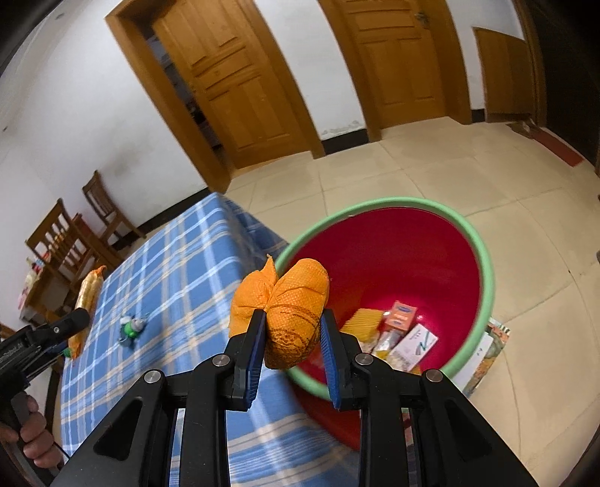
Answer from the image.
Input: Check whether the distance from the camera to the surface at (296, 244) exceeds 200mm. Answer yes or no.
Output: yes
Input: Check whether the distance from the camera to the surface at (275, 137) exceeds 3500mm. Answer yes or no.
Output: no
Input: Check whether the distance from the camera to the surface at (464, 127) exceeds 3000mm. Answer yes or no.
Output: no
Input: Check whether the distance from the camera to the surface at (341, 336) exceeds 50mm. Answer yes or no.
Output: yes
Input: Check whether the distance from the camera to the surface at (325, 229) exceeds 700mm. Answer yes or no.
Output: no
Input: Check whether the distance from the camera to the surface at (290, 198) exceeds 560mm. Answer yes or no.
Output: yes
